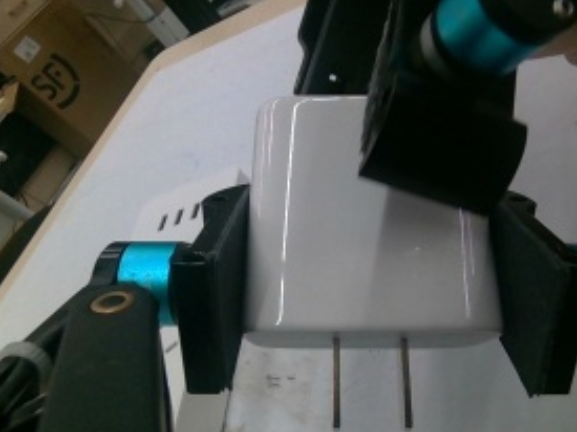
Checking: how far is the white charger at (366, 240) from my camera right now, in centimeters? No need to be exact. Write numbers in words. Nine centimetres.
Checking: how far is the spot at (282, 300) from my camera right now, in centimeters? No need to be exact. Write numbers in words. Eight centimetres.
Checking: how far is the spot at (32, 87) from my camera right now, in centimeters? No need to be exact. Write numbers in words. Two hundred fifty-six centimetres.
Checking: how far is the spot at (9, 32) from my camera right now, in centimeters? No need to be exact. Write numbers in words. Two hundred sixty-four centimetres.
